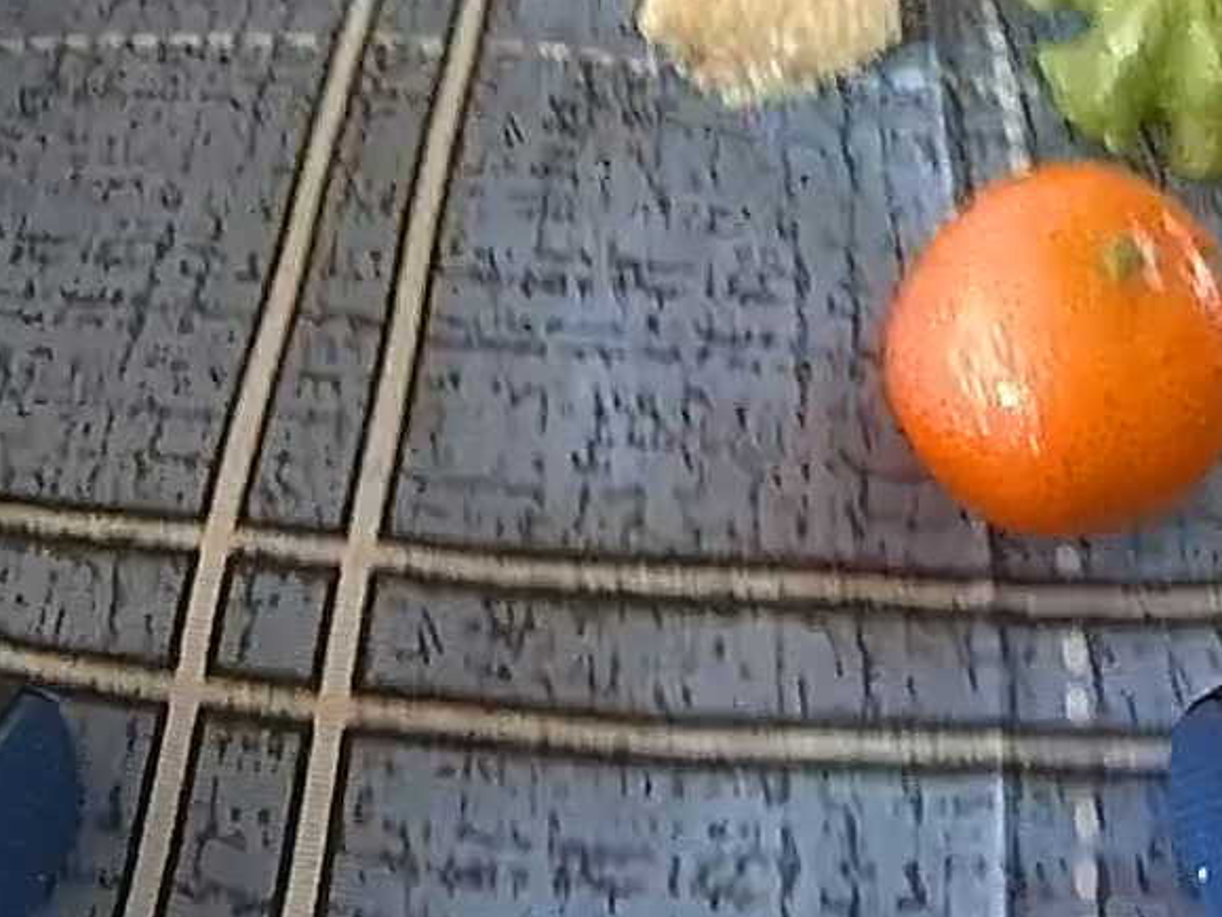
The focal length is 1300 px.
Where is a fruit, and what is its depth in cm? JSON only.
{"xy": [1071, 348], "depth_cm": 10.8}
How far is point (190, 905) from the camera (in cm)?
10.3
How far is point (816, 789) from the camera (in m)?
0.110
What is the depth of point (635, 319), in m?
0.139
